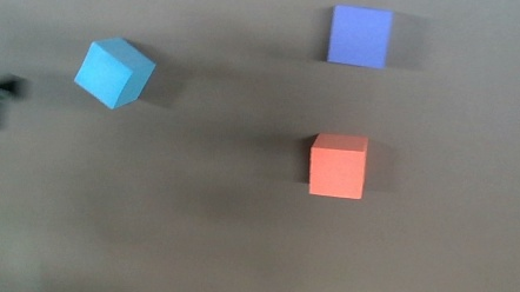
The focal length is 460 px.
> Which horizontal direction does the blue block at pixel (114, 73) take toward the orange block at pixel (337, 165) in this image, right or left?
right
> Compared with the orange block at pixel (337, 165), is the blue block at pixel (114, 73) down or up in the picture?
up
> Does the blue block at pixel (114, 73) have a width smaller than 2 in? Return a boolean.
false
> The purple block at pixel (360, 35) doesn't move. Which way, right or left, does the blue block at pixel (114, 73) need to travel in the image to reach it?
right
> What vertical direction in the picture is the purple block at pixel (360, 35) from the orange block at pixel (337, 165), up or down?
up
